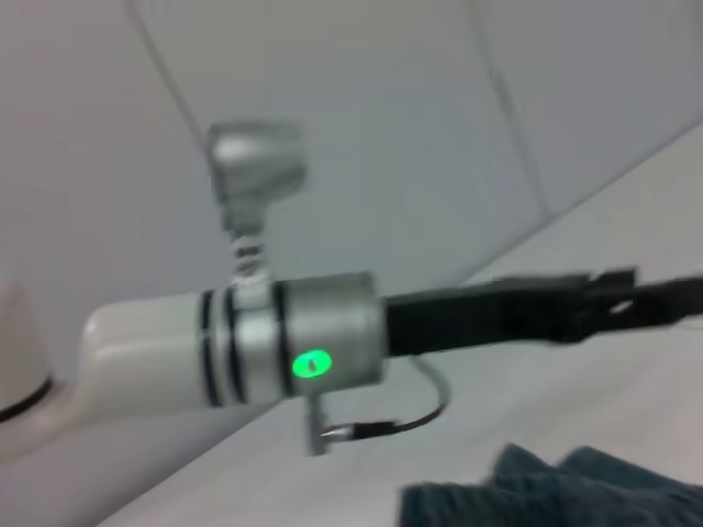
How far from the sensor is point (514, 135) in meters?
0.916

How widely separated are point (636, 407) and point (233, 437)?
46.7 centimetres

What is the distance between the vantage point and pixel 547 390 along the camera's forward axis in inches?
22.11

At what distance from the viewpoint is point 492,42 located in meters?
0.883

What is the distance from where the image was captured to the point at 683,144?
989mm

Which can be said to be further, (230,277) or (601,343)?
(230,277)

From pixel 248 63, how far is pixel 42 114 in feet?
0.746

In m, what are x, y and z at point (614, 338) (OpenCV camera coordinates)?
(0.224, 0.064, 0.586)

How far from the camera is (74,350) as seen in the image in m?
0.737

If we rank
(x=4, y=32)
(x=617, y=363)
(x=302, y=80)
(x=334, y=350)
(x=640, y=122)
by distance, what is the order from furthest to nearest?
(x=640, y=122), (x=302, y=80), (x=4, y=32), (x=617, y=363), (x=334, y=350)

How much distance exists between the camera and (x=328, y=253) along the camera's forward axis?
83.7cm

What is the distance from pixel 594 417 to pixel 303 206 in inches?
17.42

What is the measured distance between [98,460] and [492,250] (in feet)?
1.852

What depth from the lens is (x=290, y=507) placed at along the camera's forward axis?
0.581 metres

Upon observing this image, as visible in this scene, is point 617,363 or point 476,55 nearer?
point 617,363

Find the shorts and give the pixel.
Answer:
[549, 494]

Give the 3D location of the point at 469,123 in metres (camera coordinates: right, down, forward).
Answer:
(0.148, -0.189, 0.887)

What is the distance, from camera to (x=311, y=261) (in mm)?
831
